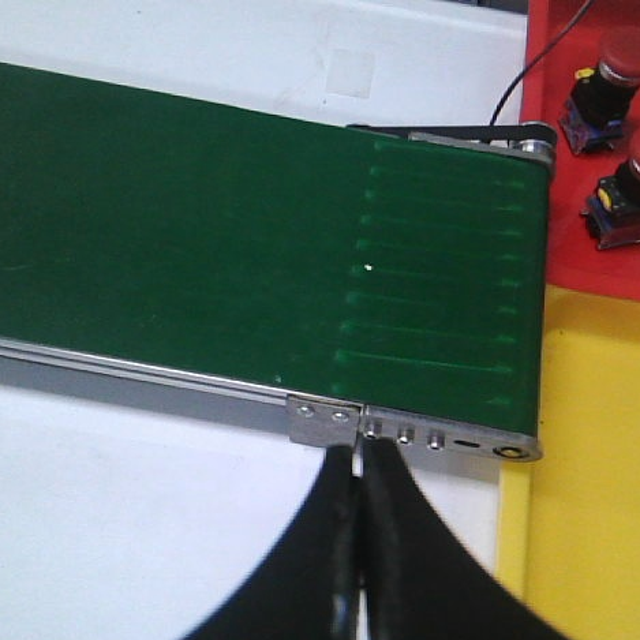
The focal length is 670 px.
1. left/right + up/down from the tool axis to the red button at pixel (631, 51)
0.152 m to the right, 0.074 m up.
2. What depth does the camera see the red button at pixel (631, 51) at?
0.387 m.
